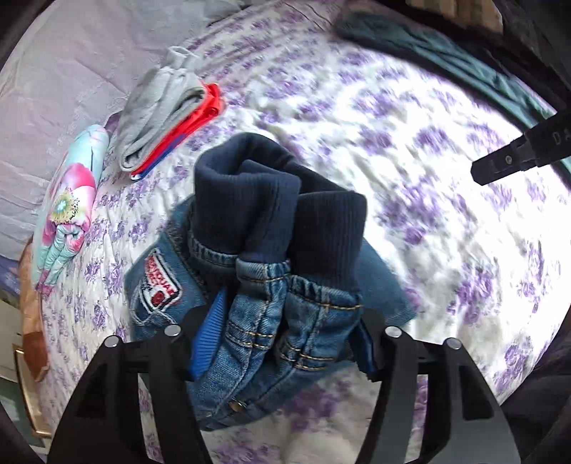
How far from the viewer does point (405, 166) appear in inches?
7.85

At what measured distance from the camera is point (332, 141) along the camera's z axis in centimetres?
24.1

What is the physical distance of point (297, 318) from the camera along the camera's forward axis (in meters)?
0.087

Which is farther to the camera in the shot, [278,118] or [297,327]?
[278,118]

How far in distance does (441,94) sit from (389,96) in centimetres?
9.4

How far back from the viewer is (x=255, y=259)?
8.9 centimetres

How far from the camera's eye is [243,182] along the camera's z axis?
0.281 ft

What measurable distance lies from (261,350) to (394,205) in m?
0.173

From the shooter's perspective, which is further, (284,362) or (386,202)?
(386,202)

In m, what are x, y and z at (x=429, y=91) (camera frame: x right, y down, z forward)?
(0.220, -0.216, 0.221)

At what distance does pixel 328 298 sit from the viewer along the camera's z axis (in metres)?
0.082

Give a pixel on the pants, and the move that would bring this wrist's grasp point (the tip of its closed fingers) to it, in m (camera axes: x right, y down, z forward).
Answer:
(257, 228), offset (-0.010, -0.037, -0.041)

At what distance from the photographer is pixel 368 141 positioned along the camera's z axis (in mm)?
226

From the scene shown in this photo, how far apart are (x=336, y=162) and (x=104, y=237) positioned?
436mm

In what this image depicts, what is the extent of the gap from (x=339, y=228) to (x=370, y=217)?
0.127 m

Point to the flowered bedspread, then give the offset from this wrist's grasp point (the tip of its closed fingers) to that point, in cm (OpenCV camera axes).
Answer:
[410,150], offset (14.2, -12.9, 7.3)

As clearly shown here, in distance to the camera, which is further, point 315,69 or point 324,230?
point 315,69

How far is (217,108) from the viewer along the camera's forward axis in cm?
34.2

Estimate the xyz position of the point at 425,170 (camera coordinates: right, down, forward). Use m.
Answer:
(0.149, -0.067, 0.188)
